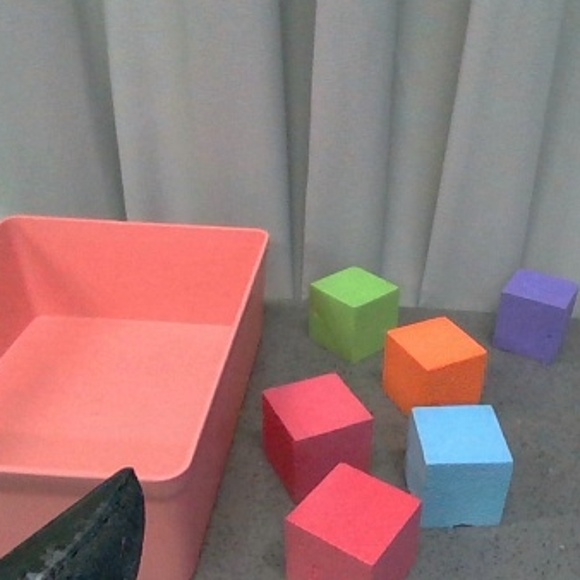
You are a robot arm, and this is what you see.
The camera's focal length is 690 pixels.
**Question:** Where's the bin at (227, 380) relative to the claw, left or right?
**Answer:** left

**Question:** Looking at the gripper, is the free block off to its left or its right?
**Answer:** right

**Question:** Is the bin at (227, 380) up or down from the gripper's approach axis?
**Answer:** down

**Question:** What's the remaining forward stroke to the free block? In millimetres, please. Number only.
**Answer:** 276

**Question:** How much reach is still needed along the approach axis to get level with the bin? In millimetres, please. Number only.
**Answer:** 321

